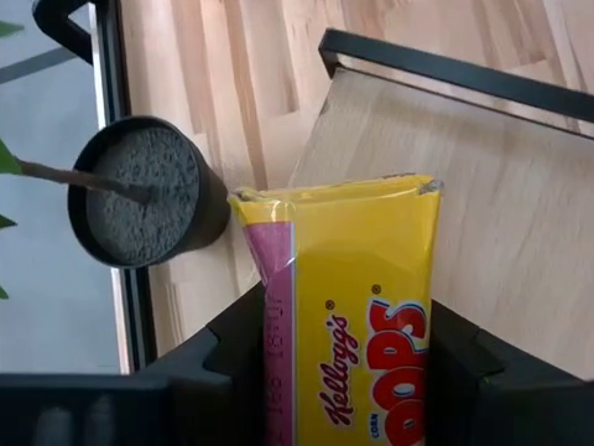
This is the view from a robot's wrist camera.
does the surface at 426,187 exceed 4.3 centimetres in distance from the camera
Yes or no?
Yes

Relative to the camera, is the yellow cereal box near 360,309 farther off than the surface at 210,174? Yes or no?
No

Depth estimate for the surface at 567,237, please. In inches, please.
7.2 inches or so.

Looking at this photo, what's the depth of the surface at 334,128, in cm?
The surface at 334,128 sits about 21.7 centimetres away.

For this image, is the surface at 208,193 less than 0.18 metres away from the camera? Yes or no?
No

